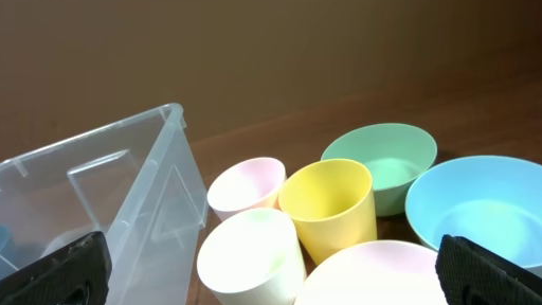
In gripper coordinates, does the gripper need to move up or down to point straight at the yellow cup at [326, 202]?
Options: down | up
down
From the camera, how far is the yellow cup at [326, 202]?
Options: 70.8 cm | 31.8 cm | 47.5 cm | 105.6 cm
31.8 cm
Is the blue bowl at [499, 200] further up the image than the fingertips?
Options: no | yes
yes
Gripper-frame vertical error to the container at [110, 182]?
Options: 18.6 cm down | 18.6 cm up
18.6 cm down
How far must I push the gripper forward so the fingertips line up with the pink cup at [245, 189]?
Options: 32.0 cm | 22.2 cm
22.2 cm
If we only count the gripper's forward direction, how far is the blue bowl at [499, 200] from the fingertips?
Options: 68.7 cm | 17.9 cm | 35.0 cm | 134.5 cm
17.9 cm
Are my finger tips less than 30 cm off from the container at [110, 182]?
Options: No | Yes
No
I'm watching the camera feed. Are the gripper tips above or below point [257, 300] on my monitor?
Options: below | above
above
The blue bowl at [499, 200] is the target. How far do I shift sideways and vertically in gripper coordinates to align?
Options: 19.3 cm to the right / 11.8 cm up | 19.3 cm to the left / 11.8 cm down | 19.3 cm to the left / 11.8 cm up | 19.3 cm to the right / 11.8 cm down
19.3 cm to the right / 11.8 cm down
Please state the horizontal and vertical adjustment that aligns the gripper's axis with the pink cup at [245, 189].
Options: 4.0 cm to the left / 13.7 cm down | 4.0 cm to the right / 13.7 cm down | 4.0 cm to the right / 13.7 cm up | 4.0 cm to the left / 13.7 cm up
4.0 cm to the left / 13.7 cm down
